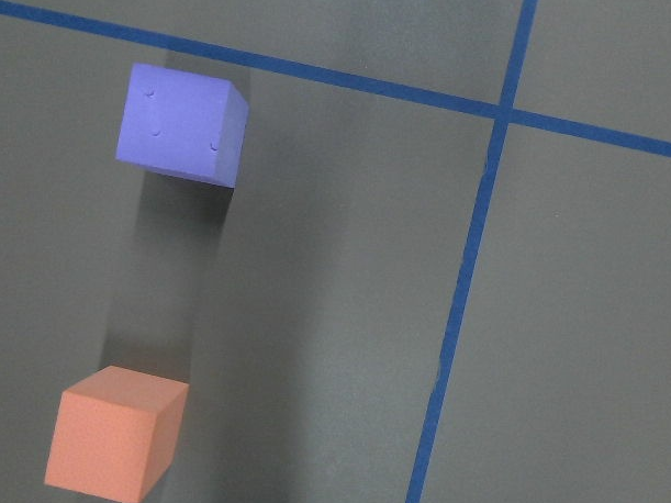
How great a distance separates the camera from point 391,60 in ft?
1.203

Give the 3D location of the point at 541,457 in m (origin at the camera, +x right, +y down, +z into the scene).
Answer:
(0.152, 0.151, 0.373)

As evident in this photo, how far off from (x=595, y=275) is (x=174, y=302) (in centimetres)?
30.9

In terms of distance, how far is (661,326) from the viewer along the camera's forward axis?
1.211 feet

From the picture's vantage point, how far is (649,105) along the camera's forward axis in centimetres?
36.5

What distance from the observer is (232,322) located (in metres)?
0.373

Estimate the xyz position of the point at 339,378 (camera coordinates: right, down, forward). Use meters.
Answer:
(0.003, 0.093, 0.373)

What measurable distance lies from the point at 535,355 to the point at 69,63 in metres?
0.402

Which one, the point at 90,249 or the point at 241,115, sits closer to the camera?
the point at 241,115

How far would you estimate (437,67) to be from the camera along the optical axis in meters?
0.367

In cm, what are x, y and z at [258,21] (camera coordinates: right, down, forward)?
(-5.6, -16.7, 36.7)

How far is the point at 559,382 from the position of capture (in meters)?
0.371

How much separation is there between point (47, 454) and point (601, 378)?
0.414 metres

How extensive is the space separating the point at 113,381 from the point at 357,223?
0.201 m

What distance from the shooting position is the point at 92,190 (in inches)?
14.62

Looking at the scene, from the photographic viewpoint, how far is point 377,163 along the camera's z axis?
14.52 inches

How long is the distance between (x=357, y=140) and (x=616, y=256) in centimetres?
20.6

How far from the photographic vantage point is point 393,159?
1.209ft

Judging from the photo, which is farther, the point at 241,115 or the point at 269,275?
the point at 269,275

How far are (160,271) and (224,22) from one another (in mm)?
188

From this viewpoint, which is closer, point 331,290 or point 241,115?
point 241,115
